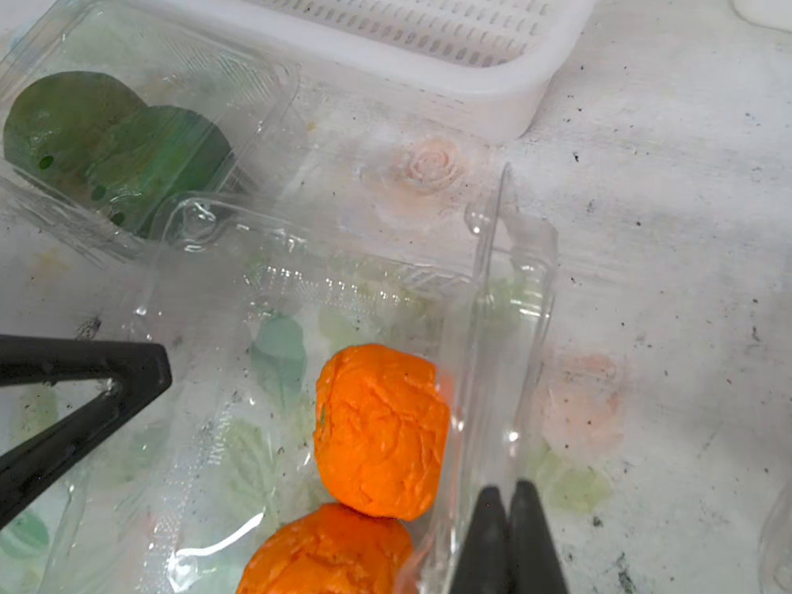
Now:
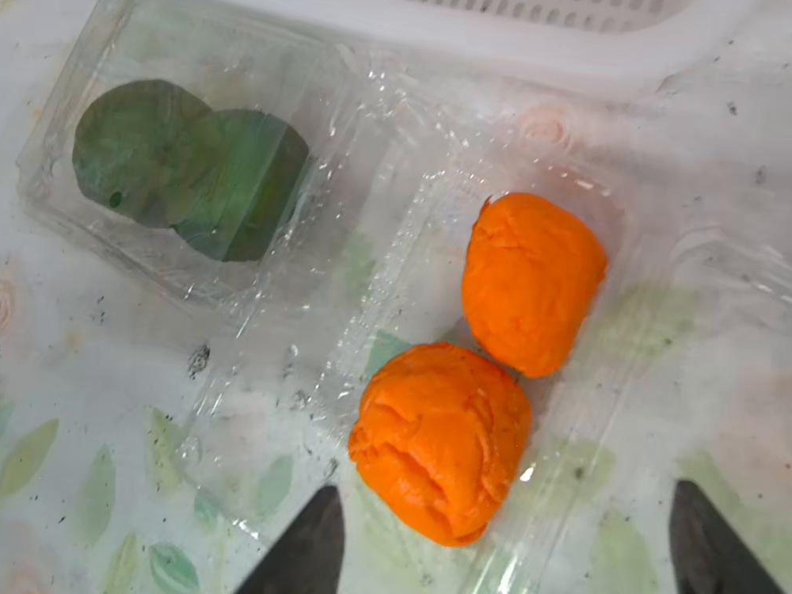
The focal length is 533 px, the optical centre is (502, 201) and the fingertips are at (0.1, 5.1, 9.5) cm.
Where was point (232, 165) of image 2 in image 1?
[161, 147]
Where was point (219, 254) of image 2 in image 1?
[135, 228]
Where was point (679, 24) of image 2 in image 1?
[519, 65]
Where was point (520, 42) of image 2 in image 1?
[413, 66]
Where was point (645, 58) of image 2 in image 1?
[495, 85]
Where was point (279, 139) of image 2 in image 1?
[208, 133]
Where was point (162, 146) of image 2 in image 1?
[97, 127]
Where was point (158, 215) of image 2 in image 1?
[82, 183]
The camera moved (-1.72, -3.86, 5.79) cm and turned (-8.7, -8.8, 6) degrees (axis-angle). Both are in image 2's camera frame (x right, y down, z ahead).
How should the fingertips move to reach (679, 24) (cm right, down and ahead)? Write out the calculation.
In image 1: (519, 65)
Lens distortion: small
Without the rotation = (519, 65) rotated by (8.7, 8.8, -6) degrees = (585, -34)
Parallax in x = 585 - 679 = -94 px
Pixels from centre = 585 - 502 = 83 px
Depth = (focal length × move right - pixels from centre × move ahead) / parallax = (533 × (-1.72) - 83 × 5.79) / (-94) = (-916.76 - 480.57) / (-94) = -1397.33 / (-94) = 14.9 cm
Right of the camera ≈ 5.0 cm
Down from the camera ≈ -4.6 cm
From the fingertips = (right, down, depth) - fingertips = (5.0, -4.6, 14.9) - (0.1, 5.1, 9.5) = (4.9, -9.7, 5.4) cm
Between the fingers? no
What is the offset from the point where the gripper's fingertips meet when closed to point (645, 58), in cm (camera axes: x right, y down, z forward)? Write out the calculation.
In image 1: (495, 85)
Lens distortion: small
Without the rotation = (495, 85) rotated by (8.7, 8.8, -6) degrees = (562, -8)
Parallax in x = 562 - 645 = -83 px
Pixels from centre = 562 - 502 = 60 px
Depth = (focal length × move right - pixels from centre × move ahead) / parallax = (533 × (-1.72) - 60 × 5.79) / (-83) = (-916.76 - 347.4) / (-83) = -1264.16 / (-83) = 15.2 cm
Right of the camera ≈ 4.1 cm
Down from the camera ≈ -3.8 cm
From the fingertips = (right, down, depth) - fingertips = (4.1, -3.8, 15.2) - (0.1, 5.1, 9.5) = (4.0, -8.9, 5.7) cm
Between the fingers? no
